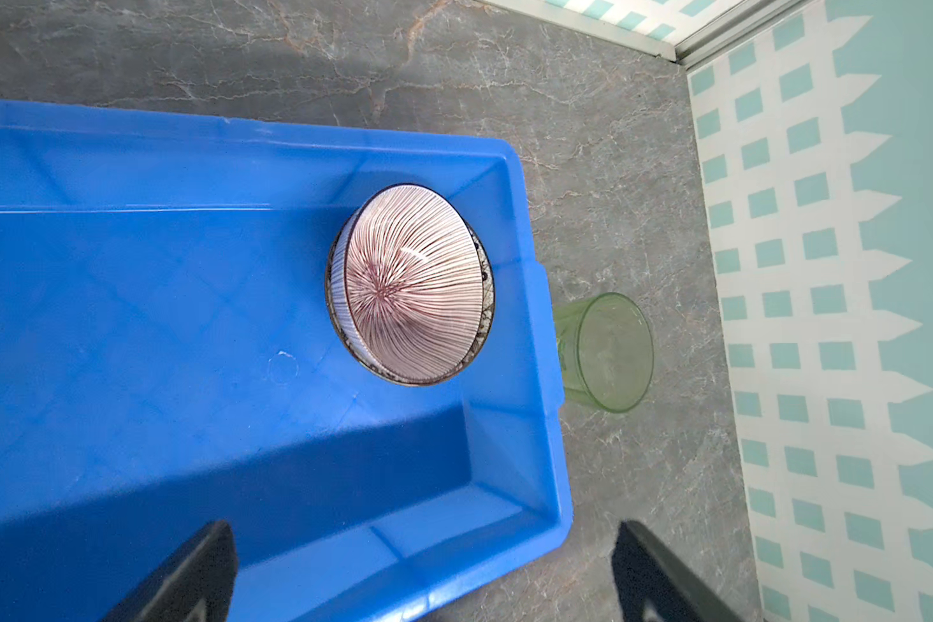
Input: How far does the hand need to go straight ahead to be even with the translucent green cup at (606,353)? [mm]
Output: 199
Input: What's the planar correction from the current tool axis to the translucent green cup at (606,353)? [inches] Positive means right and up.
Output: [+5.4, -3.2]
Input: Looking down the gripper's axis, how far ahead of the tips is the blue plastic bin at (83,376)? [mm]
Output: 139
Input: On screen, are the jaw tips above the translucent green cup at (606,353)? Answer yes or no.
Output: no
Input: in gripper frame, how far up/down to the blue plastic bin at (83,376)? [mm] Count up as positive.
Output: -54
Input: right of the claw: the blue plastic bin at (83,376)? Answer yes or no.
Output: no
